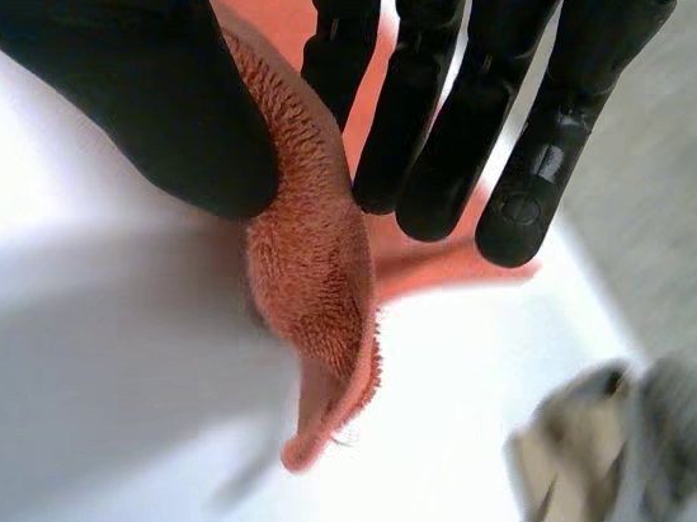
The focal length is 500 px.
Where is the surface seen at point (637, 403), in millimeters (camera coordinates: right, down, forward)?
(204, 100, 348)

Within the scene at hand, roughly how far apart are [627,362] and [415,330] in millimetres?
412

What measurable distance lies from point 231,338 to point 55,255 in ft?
0.232

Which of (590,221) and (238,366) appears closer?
(238,366)

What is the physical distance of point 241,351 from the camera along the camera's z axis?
8.10 inches

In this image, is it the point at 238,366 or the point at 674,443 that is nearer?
the point at 238,366

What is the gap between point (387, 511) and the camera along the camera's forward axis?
22.2cm

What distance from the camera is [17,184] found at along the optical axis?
17.1 centimetres

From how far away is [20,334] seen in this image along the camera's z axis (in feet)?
0.501

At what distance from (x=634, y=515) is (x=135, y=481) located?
23.7 cm

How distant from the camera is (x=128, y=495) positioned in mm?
153

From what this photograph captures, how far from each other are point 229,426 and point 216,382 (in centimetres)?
1.7

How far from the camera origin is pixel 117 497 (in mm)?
151

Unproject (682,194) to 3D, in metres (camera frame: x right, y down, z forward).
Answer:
(0.381, -0.075, 0.558)

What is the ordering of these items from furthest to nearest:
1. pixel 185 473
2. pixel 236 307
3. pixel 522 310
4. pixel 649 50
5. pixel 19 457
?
pixel 649 50 > pixel 522 310 > pixel 236 307 > pixel 185 473 > pixel 19 457

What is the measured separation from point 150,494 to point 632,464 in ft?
0.850

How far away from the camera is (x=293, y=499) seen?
0.630 feet

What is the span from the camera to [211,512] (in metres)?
0.169

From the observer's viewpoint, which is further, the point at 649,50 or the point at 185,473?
the point at 649,50

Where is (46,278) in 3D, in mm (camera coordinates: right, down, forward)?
(-99, 6, 165)

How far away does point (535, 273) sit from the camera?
48.9cm

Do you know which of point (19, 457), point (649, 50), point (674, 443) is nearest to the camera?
point (19, 457)

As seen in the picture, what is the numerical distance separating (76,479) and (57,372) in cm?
3.2
